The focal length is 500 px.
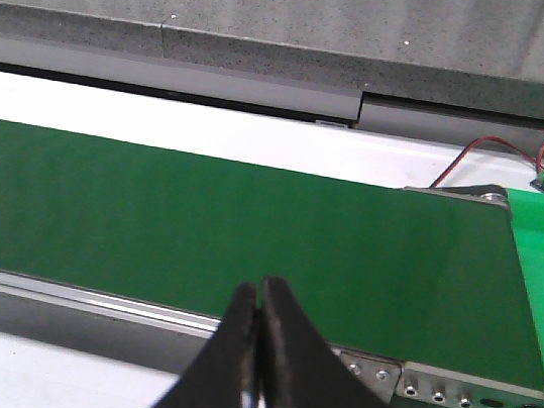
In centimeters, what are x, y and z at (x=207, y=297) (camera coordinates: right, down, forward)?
(-3.9, 5.6, 30.2)

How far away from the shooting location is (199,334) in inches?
11.81

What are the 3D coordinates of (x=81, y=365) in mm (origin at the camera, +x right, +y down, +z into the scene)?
(-129, 108, 339)

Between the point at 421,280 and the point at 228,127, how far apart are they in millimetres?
309

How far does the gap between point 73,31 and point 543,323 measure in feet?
1.79

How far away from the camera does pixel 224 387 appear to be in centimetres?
7.3

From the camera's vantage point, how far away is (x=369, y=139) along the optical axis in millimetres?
561

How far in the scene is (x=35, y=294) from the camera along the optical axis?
1.006ft

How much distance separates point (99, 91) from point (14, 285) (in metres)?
0.35

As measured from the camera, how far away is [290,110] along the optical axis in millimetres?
591

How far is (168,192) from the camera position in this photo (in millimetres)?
369

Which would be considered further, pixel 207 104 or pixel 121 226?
pixel 207 104

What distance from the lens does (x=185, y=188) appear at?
373 millimetres

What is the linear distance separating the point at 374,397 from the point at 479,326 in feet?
0.84

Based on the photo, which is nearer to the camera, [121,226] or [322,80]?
[121,226]

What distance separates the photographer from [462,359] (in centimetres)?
28.4

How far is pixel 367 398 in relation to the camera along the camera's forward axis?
0.07 metres

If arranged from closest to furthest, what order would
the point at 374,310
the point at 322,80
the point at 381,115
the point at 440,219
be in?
1. the point at 374,310
2. the point at 440,219
3. the point at 322,80
4. the point at 381,115

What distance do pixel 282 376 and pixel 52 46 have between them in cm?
61.4

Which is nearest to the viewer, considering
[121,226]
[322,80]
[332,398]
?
[332,398]

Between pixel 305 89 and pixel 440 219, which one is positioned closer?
pixel 440 219

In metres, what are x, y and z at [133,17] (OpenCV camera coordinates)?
(-0.155, -0.208, 0.546)
